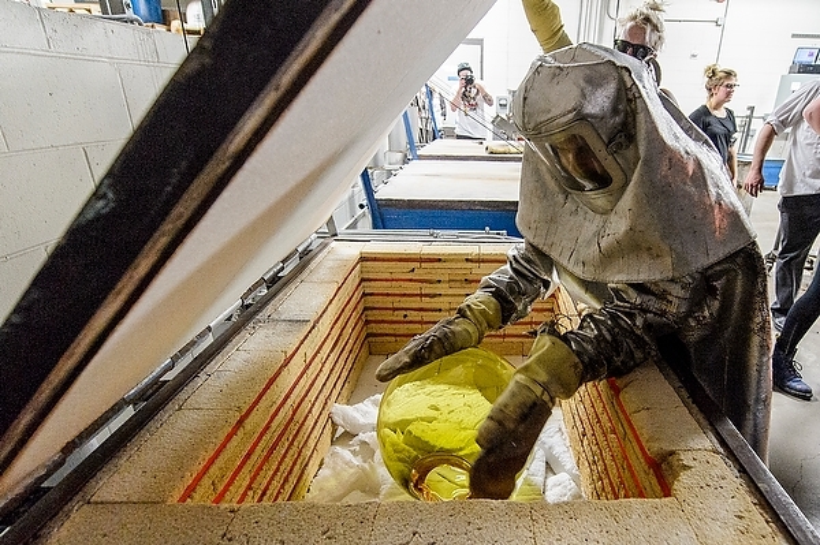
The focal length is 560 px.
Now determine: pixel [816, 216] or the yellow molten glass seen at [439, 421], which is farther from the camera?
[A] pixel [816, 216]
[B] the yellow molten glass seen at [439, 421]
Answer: A
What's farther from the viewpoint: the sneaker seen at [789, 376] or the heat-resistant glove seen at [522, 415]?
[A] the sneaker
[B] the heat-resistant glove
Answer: A
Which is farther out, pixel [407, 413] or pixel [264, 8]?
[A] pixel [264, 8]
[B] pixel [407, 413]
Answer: B
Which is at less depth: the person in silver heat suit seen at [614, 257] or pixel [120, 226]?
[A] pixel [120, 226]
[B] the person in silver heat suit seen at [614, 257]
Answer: A
